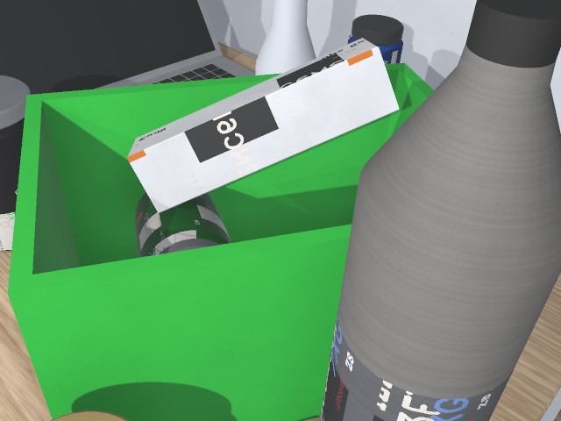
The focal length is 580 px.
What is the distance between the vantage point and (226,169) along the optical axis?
395 mm

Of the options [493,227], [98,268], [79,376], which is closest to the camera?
[493,227]

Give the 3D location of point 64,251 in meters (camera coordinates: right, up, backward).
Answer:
(-0.154, -0.029, -0.413)

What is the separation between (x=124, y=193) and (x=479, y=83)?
34.5 centimetres

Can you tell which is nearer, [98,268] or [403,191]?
[403,191]

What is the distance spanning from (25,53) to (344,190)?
430 millimetres

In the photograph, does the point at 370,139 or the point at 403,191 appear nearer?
the point at 403,191

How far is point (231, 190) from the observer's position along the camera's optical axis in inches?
19.97

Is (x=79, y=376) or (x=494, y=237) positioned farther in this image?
(x=79, y=376)

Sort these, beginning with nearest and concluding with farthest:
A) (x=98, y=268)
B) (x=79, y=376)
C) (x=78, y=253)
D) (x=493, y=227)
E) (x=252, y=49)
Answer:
(x=493, y=227)
(x=98, y=268)
(x=79, y=376)
(x=78, y=253)
(x=252, y=49)

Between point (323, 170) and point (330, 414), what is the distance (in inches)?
10.09

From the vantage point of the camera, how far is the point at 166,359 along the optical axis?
32.7cm

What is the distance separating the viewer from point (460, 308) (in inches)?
8.49

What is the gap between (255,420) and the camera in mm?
393

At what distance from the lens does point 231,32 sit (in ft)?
3.320

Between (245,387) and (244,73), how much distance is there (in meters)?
0.549

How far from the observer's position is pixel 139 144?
40.2 cm

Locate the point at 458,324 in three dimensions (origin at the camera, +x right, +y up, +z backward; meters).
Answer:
(0.068, -0.043, -0.221)

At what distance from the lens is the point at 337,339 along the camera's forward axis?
28.7cm

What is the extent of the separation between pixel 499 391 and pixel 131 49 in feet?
2.180

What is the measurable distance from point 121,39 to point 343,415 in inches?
24.67

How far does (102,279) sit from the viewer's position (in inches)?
10.91

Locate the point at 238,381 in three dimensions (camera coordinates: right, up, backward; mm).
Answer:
(-26, -106, -359)
